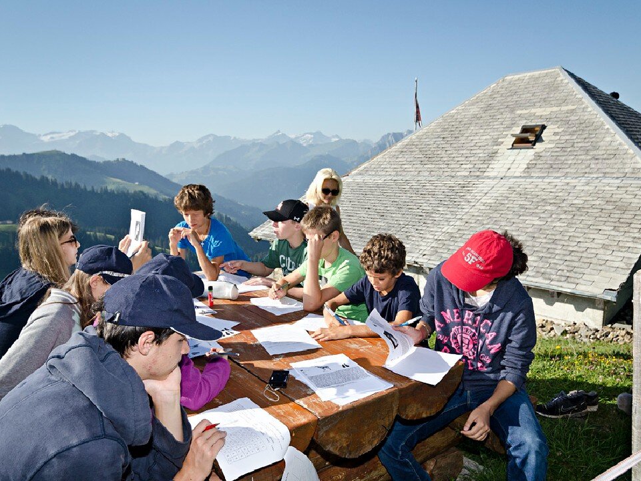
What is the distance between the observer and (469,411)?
3.45 metres

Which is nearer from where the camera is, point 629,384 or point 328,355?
point 328,355

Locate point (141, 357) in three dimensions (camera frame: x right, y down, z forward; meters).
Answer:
(-0.77, 0.50, 2.02)

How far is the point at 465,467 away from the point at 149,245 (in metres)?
3.69

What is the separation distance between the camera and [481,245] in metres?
3.23

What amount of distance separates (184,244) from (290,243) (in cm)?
140

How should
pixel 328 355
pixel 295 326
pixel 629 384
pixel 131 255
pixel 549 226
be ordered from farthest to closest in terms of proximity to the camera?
pixel 549 226, pixel 629 384, pixel 131 255, pixel 295 326, pixel 328 355

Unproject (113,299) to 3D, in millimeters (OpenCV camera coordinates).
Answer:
(-900, 257, 2044)

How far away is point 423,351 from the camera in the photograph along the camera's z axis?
3.32 m

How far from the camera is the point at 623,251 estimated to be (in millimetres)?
12319

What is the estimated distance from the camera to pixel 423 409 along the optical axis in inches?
120

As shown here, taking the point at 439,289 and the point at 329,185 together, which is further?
the point at 329,185

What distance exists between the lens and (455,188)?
18573mm

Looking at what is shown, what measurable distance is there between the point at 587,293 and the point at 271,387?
440 inches

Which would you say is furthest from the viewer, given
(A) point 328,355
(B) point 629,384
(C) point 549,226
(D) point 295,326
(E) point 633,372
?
(C) point 549,226

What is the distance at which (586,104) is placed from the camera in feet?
60.4

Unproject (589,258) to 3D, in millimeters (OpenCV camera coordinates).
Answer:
(7290, 481, 12558)

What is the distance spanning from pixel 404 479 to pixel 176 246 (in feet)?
11.8

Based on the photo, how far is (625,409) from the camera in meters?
4.31

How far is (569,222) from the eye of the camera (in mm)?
14209

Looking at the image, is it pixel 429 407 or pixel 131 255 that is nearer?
pixel 429 407

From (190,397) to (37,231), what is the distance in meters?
2.08

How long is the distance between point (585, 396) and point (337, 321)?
2.88 m
